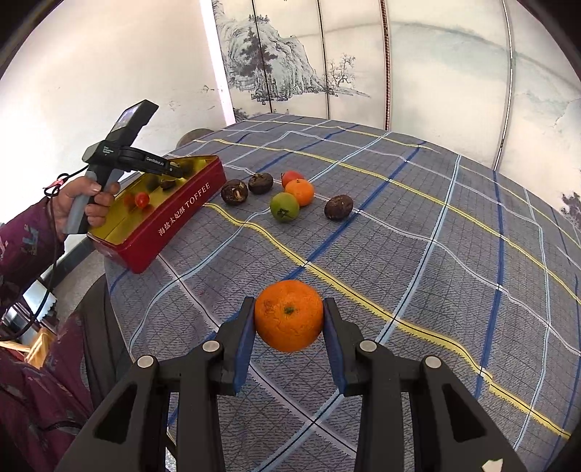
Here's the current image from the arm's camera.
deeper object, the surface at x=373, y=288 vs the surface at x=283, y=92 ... surface at x=283, y=92
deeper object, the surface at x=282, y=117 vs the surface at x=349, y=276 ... surface at x=282, y=117
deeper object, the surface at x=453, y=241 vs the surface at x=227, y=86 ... surface at x=227, y=86
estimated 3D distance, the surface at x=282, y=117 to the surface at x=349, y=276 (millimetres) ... 706
